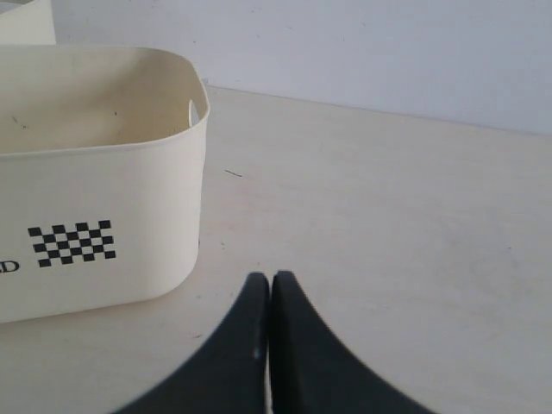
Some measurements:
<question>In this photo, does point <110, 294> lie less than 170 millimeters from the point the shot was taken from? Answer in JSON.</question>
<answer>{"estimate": false}</answer>
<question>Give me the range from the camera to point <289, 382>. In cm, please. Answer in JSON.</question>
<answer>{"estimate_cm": 7.0}</answer>
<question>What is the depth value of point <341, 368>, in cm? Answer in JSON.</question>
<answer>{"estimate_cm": 7.2}</answer>
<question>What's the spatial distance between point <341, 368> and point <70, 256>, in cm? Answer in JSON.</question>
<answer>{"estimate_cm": 23.9}</answer>
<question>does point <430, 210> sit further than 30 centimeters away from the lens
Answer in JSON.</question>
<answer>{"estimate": true}</answer>
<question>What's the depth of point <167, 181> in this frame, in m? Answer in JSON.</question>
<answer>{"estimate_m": 0.256}</answer>
